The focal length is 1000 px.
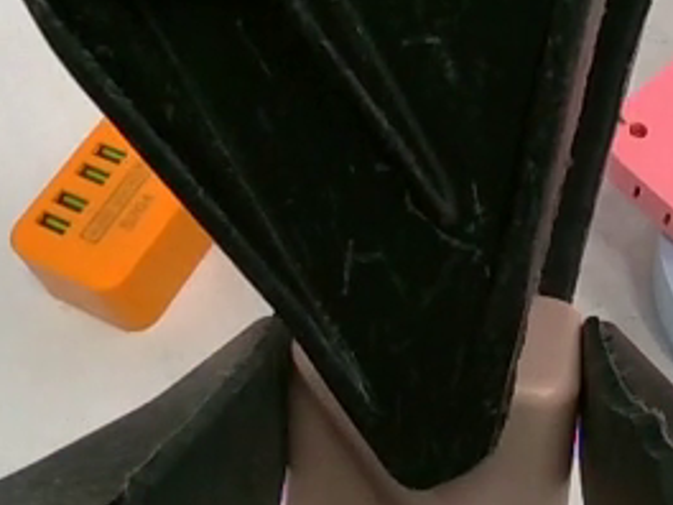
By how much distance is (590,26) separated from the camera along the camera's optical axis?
0.320 ft

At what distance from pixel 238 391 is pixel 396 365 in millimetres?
18

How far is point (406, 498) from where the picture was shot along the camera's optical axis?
0.444ft

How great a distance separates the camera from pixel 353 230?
0.112 m

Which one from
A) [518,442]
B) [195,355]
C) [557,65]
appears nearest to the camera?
[557,65]

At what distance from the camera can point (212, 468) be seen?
10.6 centimetres

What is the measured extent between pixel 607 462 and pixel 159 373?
256mm

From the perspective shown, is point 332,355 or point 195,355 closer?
point 332,355

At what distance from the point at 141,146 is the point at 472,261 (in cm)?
3.8

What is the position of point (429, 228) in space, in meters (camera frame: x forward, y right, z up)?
(0.110, 0.010, 0.003)

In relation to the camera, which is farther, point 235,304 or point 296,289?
point 235,304

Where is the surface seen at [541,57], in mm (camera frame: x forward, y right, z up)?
(100, 21, 20)

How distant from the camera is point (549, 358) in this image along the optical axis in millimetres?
132

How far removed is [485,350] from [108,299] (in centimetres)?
24.6

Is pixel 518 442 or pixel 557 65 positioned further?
pixel 518 442

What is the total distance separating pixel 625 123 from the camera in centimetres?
30.2

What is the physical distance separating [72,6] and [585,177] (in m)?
0.087

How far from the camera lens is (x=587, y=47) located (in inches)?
3.90

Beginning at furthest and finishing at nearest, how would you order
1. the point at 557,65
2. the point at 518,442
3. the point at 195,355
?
the point at 195,355
the point at 518,442
the point at 557,65

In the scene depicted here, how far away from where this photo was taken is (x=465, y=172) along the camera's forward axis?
0.351 ft

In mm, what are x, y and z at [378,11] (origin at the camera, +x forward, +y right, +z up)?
(103, 4, 25)

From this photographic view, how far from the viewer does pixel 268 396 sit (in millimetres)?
133
